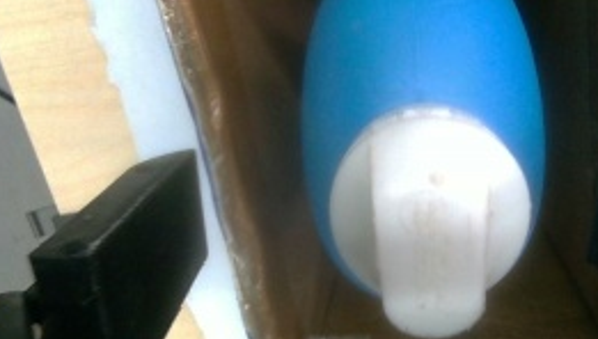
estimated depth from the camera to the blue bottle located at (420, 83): 7.2 cm
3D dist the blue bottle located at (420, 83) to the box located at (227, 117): 6.0 cm
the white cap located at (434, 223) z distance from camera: 6.0 cm
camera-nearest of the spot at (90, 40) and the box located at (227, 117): the box located at (227, 117)
